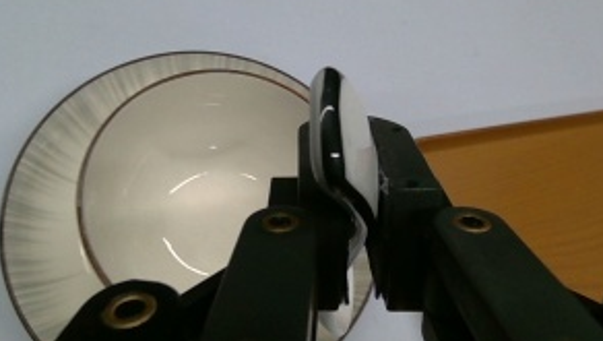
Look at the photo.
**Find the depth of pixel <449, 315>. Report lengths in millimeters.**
Looks like 77 millimeters.

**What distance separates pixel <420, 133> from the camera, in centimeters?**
It's roughly 30.5 centimeters from the lens.

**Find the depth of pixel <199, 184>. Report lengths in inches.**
About 9.2 inches from the camera.

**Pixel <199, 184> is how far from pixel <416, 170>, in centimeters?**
Close to 16.2 centimeters.

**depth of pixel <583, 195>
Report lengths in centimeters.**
31.6 centimeters or so.

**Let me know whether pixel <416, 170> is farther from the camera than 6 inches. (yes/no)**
no

